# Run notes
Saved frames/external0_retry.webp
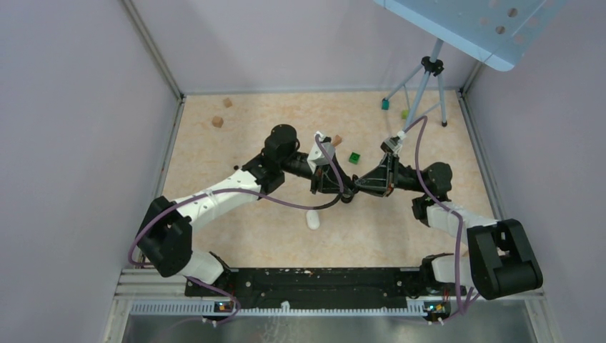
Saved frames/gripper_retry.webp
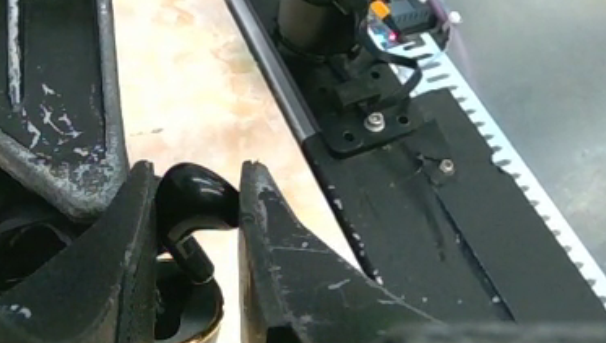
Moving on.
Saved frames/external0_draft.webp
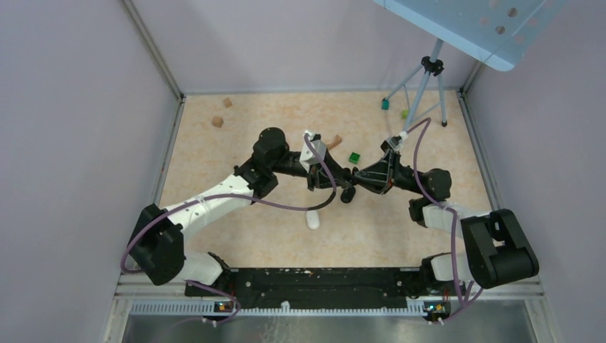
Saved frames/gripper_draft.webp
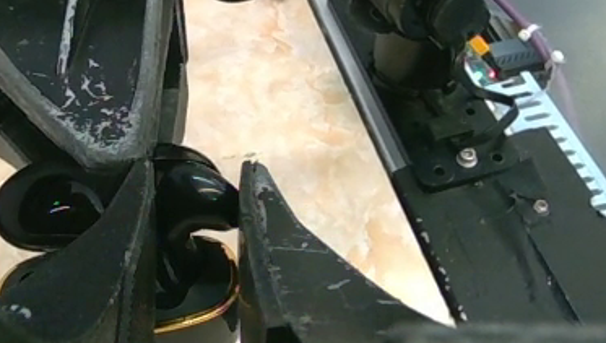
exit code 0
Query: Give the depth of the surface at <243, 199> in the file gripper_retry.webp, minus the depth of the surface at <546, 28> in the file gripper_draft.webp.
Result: -44.2 cm
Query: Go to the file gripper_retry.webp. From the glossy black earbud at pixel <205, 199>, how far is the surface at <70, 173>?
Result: 3.0 cm
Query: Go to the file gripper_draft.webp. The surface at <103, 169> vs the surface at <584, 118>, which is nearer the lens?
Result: the surface at <103, 169>
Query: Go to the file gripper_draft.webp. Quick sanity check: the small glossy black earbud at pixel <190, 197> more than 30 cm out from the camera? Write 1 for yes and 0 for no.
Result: 0
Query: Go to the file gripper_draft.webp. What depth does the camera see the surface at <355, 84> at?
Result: 53.2 cm
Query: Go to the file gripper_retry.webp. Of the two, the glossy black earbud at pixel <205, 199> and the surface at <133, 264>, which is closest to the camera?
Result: the surface at <133, 264>
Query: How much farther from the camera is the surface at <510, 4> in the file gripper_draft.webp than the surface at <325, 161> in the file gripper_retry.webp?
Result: 11.3 cm
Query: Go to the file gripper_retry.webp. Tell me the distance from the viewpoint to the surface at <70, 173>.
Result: 14.5 cm
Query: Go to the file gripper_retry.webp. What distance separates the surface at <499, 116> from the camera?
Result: 50.5 cm
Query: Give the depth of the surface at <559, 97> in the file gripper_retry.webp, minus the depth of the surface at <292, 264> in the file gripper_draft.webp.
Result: 42.5 cm
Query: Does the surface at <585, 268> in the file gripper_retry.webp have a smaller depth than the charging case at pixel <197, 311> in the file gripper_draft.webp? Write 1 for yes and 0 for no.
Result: 0
